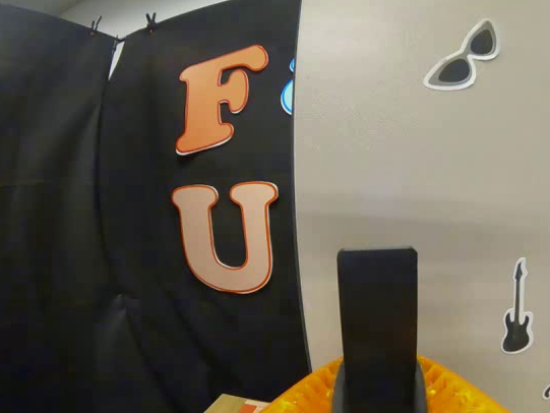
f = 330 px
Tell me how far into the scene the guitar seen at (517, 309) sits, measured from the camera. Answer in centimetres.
Around 14.4 cm.
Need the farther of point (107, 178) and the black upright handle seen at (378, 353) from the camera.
Point (107, 178).
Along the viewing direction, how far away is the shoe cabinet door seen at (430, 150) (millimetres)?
Around 159 mm.
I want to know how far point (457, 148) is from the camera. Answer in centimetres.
Around 15.4 cm.
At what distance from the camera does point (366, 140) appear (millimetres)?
Around 168 mm.
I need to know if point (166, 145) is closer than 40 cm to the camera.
No.
